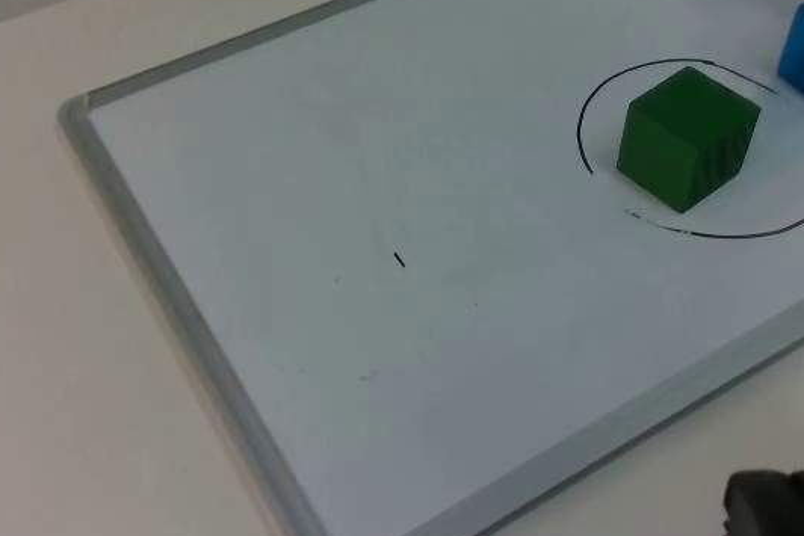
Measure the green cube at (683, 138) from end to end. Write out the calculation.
Physical size ≈ 6.7 cm
Edge pixels: (651, 193), (717, 83)
Size in pixels = √((717 − 651)² + (193 − 83)²) = 128 px
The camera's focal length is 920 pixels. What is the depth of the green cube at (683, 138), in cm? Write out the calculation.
Depth = focal length × physical size / size in pixels = 920 × 6.7 / 128 = 48.2 cm
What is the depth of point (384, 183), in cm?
54.4
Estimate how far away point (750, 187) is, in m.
0.524
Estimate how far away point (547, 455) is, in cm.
42.5
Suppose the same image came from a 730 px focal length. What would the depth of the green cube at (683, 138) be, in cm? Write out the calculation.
Depth = focal length × physical size / size in pixels = 730 × 6.7 / 128 = 38.2 cm
